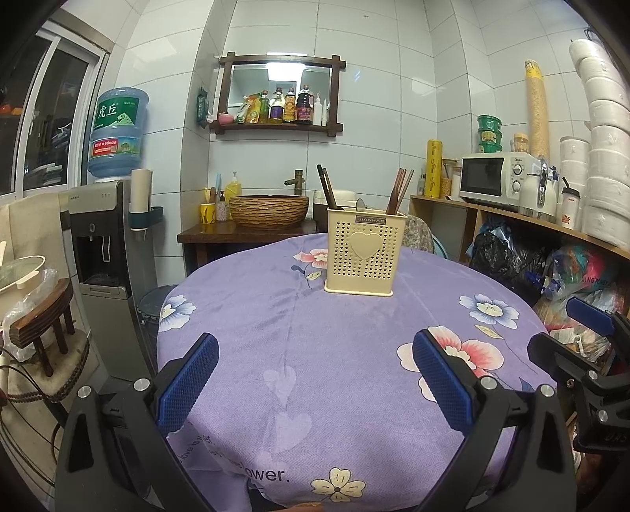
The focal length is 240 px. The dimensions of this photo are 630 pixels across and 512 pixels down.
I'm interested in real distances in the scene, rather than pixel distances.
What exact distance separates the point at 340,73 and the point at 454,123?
78.6cm

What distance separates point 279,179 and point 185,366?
1.38m

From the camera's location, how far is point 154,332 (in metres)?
0.76

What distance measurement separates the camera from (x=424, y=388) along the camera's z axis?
0.22m

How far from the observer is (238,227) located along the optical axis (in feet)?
3.43

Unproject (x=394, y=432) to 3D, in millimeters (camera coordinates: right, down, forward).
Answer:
(71, 152, 172)

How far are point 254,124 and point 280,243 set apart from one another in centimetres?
84.0

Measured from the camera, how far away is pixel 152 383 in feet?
0.20

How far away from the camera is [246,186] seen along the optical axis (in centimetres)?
132.4

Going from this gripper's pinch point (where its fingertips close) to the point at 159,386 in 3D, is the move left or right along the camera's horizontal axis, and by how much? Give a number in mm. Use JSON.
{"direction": "left", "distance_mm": 54}

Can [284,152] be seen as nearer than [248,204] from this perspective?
No

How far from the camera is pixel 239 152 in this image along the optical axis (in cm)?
125.5

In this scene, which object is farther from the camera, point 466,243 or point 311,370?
point 466,243

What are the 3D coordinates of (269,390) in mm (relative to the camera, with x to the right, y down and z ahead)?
(-46, 127, 219)

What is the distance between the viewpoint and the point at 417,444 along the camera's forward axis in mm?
156

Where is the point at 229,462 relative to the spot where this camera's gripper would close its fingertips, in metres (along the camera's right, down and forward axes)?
(-0.067, 0.121, 0.003)

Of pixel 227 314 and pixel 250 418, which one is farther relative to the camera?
pixel 227 314

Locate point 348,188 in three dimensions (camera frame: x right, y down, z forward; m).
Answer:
(0.201, -0.467, 1.414)

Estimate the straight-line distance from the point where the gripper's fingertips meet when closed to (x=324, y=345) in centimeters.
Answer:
18.1

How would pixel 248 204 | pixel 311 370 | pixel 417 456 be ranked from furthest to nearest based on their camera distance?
1. pixel 248 204
2. pixel 311 370
3. pixel 417 456

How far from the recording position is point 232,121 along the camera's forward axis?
111.8cm

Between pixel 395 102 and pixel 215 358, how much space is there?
170.4 cm

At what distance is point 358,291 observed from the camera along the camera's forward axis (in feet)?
1.48

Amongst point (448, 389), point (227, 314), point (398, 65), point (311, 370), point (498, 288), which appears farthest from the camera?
point (398, 65)

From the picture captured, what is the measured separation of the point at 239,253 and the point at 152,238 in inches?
25.11

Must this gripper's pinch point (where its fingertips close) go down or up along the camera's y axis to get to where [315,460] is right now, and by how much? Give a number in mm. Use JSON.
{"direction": "down", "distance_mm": 121}

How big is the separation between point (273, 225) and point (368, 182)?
2.410 ft
